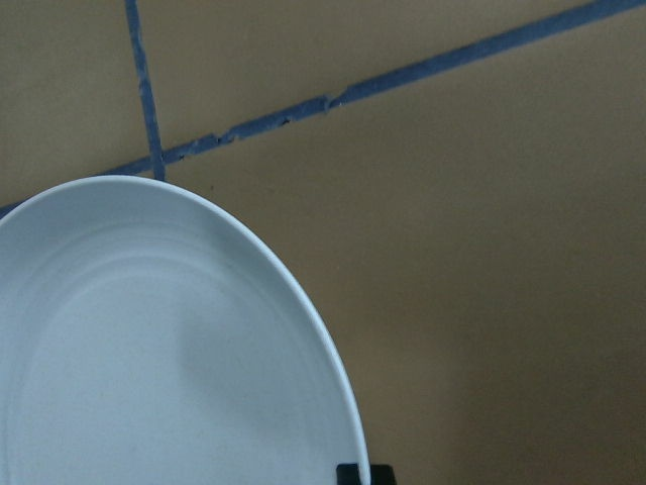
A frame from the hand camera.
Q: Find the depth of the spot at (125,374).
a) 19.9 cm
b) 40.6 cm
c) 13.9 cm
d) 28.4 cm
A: a
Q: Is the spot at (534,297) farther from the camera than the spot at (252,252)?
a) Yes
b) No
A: a
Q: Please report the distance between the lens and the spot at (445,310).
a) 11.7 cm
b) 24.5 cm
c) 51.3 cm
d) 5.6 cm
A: b
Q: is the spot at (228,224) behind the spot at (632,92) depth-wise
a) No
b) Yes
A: a
